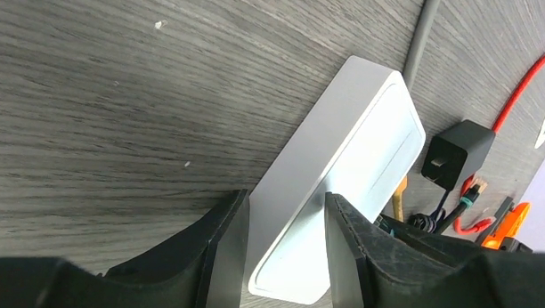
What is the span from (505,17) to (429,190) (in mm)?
140

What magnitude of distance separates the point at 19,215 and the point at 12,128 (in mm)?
24

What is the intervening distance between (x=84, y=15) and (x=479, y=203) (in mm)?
504

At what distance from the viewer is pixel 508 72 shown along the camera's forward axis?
1.036 feet

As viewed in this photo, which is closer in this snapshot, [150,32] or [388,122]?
[150,32]

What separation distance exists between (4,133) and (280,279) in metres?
0.111

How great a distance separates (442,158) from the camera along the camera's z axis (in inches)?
10.34

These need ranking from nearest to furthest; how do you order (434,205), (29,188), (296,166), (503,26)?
(29,188)
(296,166)
(503,26)
(434,205)

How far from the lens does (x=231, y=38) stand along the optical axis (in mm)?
116

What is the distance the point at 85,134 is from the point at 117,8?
0.033 meters

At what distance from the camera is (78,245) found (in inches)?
4.49

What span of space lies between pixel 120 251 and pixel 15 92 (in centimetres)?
6.0

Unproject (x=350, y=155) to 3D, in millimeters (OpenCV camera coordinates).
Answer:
(31, 0, 151)

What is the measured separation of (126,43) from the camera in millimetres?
96

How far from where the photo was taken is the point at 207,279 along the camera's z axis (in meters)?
0.079

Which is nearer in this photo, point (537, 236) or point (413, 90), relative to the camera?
point (413, 90)

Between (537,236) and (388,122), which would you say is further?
(537,236)

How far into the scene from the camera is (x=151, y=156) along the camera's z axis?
0.383 ft

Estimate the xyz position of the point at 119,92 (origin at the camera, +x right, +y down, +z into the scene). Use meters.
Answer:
(-0.039, -0.016, 0.101)

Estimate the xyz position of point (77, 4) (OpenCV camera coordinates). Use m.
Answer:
(-0.043, -0.033, 0.086)

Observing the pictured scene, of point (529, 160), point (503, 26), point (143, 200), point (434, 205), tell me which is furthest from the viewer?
point (529, 160)

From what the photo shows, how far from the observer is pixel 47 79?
8.9 cm

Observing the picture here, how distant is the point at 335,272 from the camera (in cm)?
11.0
